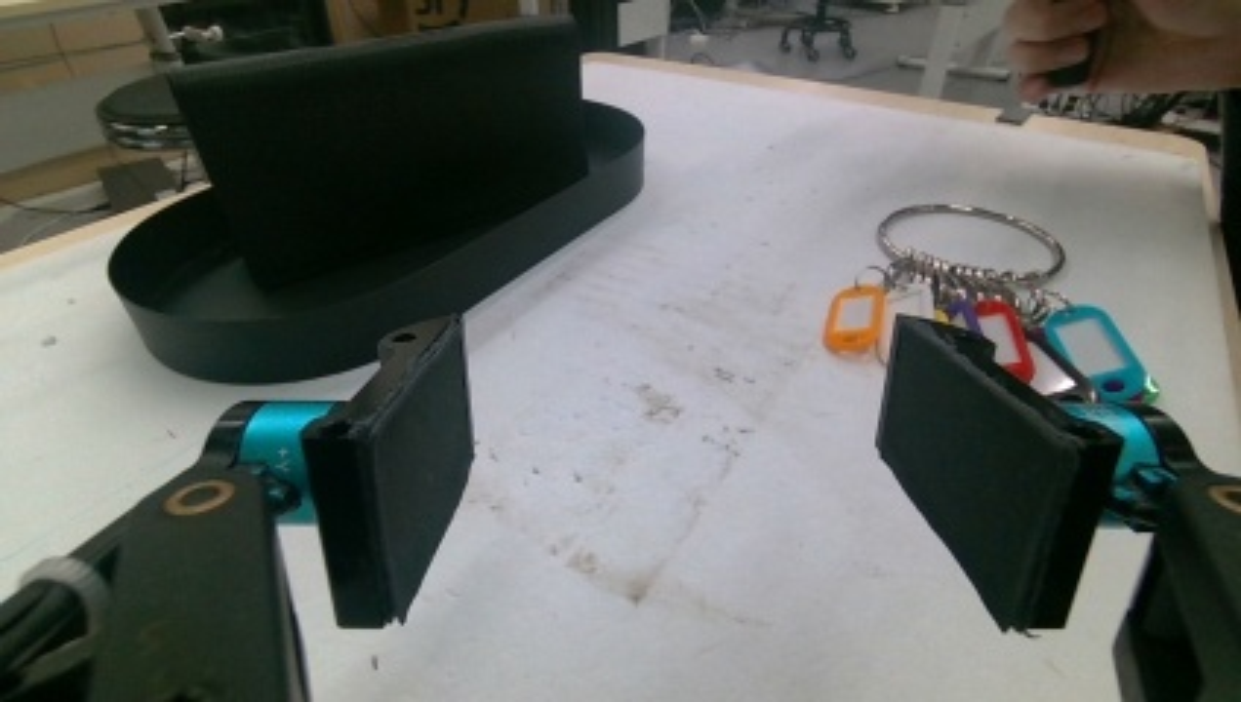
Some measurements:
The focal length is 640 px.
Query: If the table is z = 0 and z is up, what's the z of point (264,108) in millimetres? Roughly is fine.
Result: 80 mm
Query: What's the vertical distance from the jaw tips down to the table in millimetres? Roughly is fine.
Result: 80 mm
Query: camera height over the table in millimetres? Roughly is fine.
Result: 152 mm
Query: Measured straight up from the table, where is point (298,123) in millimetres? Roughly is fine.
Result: 72 mm
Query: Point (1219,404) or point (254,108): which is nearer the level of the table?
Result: Point (1219,404)
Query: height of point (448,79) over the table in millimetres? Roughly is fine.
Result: 79 mm
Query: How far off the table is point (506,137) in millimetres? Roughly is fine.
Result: 46 mm
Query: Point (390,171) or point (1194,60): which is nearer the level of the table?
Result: Point (390,171)
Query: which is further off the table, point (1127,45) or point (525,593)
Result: Point (1127,45)
